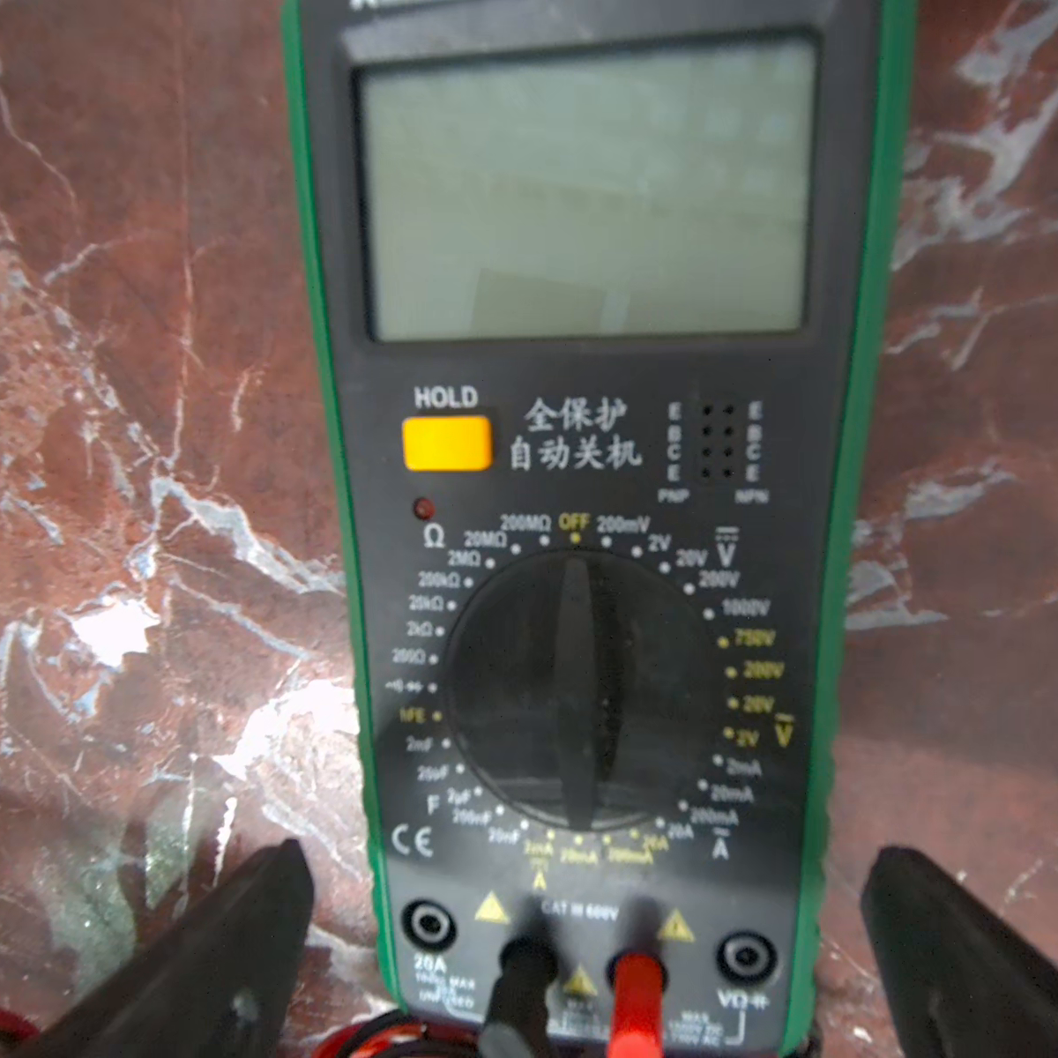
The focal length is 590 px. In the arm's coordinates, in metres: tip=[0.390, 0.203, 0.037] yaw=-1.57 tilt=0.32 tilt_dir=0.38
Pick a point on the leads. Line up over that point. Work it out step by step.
Leads: at (634, 979)
Going straight down, the gripper lands at: (589, 856)
Offset right in the picture: about 0.008 m
Offset up in the picture: about -0.020 m
Picture right, in the arm's axes = (cos(yaw), sin(yaw)) = (cos(-1.57), sin(-1.57)) = (0.001, -1.000)
Picture up, in the arm's axes = (-sin(yaw), cos(yaw)) = (1.000, 0.001)
Move = offset right * picture right + offset up * picture up = 0.008 * (0.001, -1.000) + (-0.020) * (1.000, 0.001) = (-0.020, -0.008) m
New position = tip + move = (0.390, 0.203) + (-0.020, -0.008) = (0.370, 0.195) m
Length of the move = sqrt((-0.020)^2 + (-0.008)^2) = 0.022 m
Already lined up (within 0.02 m)? 0.022 >= 0.02, so no
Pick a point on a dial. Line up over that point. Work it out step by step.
Dial: at (580, 689)
Going straight down, the gripper lands at: (589, 856)
Offset right in the picture: about -0.002 m
Offset up in the picture: about 0.028 m
Picture right, in the arm's axes = (cos(yaw), sin(yaw)) = (cos(-1.57), sin(-1.57)) = (0.001, -1.000)
Picture up, in the arm's axes = (-sin(yaw), cos(yaw)) = (1.000, 0.001)
Move = offset right * picture right + offset up * picture up = -0.002 * (0.001, -1.000) + 0.028 * (1.000, 0.001) = (0.028, 0.002) m
New position = tip + move = (0.390, 0.203) + (0.028, 0.002) = (0.418, 0.205) m
Length of the move = sqrt(0.028^2 + 0.002^2) = 0.028 m
Already lined up (within 0.02 m)? 0.028 >= 0.02, so no
